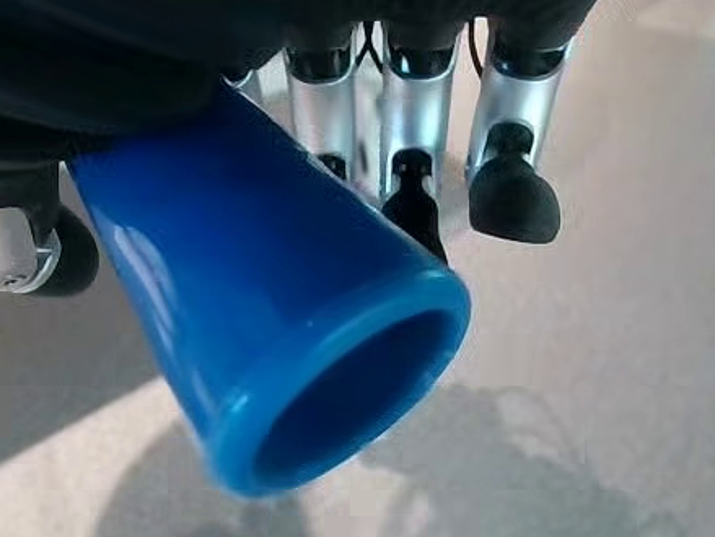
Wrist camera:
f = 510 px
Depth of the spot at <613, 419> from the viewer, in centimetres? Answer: Roughly 42.0cm.
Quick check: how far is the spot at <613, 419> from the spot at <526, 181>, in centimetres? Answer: Roughly 36.3cm.
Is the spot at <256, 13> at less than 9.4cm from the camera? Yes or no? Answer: Yes.
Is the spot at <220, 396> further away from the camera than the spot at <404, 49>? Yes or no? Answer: No.
